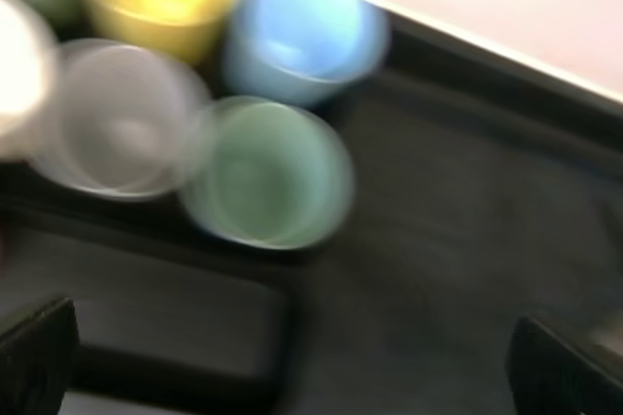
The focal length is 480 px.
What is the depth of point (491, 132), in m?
0.395
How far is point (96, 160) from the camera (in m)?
0.235
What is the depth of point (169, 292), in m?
0.297
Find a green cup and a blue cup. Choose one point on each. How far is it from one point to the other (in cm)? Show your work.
Green cup: at (267, 194), depth ≈ 25.7 cm
Blue cup: at (310, 34), depth ≈ 28.0 cm
Gap in the image plane ≈ 9.7 cm
Depth gap = 28.0 − 25.7 = 2.3 cm
Total distance = √(gap in the image plane² + depth gap²) = √(9.7² + 2.3²) = 10.0 cm
